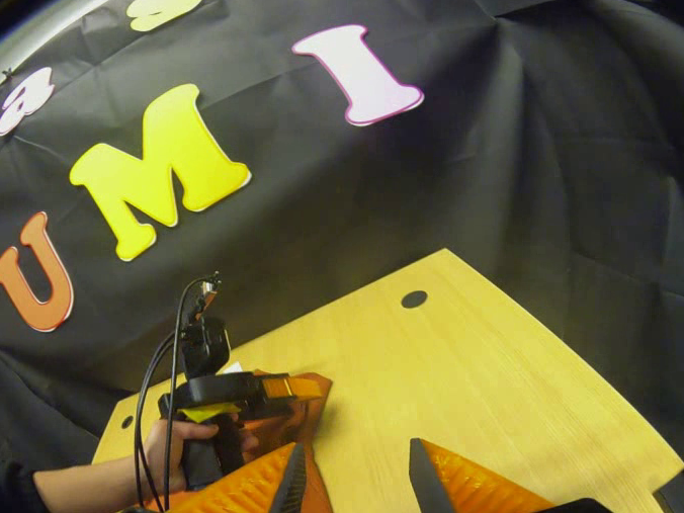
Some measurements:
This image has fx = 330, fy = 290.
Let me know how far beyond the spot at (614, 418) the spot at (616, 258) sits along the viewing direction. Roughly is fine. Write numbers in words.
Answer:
Three hundred seventy-one millimetres
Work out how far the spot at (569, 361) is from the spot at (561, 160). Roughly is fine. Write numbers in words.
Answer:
Six hundred twenty millimetres
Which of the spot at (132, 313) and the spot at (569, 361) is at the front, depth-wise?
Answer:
The spot at (569, 361)
